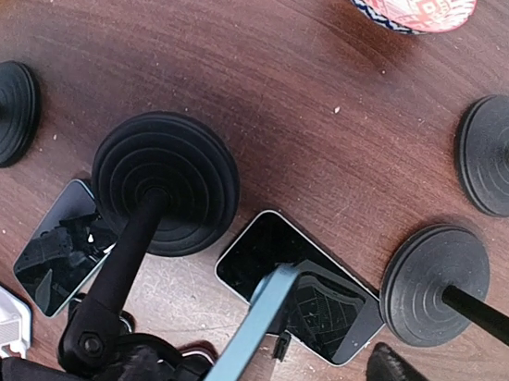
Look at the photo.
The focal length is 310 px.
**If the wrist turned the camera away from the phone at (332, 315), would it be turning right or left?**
left

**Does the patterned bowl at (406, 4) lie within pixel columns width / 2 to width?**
yes

